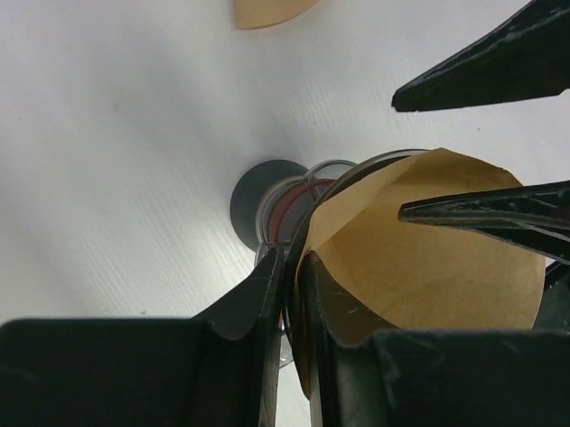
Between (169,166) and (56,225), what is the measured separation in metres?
0.101

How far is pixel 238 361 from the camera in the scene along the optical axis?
0.047 meters

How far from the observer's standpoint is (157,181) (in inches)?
11.89

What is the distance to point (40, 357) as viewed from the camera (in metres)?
0.032

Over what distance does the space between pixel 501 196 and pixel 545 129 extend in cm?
39.7

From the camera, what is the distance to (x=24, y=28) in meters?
0.261

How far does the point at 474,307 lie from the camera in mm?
155

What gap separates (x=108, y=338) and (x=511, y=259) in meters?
0.164

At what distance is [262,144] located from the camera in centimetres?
32.1

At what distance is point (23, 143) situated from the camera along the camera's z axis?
271mm

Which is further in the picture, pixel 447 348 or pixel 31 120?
pixel 31 120

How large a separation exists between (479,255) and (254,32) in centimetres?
25.6

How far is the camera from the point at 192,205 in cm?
31.3

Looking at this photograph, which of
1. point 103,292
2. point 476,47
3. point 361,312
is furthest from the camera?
point 103,292

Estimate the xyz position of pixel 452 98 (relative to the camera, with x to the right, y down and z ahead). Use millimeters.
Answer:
(63, -44, 132)

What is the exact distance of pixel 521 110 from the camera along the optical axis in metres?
0.395

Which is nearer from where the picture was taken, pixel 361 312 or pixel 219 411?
pixel 219 411

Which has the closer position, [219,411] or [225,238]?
[219,411]

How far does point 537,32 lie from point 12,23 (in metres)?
0.326

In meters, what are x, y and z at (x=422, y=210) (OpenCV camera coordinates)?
(0.049, -0.001, 0.125)

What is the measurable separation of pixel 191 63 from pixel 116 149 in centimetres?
9.4

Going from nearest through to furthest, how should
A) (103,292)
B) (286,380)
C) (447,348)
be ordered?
(447,348), (103,292), (286,380)

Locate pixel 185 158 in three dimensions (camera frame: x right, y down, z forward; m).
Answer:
(-0.086, -0.048, 0.305)
